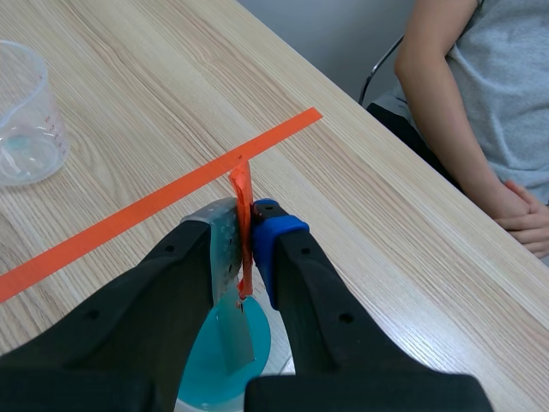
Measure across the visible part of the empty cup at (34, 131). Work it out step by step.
Real size ≈ 10.4 cm
Edge pixels: (34, 51), (34, 183)
Apparent size = 183 - 51 = 132 px
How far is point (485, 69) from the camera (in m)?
0.57
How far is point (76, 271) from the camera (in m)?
0.27
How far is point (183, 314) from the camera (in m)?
0.09
